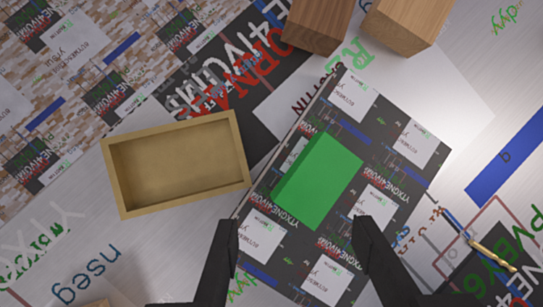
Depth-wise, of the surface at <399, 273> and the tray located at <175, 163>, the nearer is the surface at <399, 273>.
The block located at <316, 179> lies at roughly 165mm from the camera.
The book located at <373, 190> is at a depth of 195mm.
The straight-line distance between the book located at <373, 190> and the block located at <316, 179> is 61mm.
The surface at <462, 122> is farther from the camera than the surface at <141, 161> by 32mm.
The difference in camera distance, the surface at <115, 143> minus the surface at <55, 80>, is -799mm.
